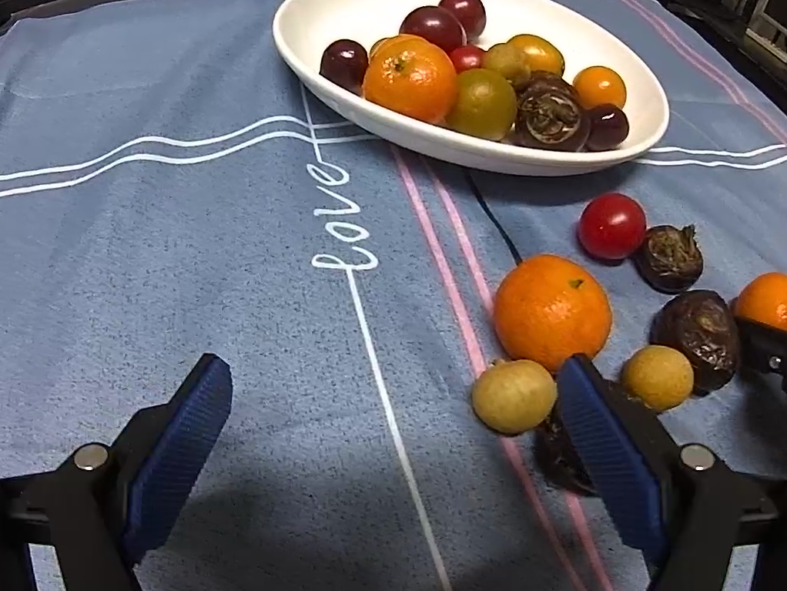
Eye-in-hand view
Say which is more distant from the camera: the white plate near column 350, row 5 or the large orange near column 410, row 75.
white plate
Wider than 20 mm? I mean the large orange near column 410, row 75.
yes
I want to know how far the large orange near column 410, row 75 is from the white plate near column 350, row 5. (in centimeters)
16
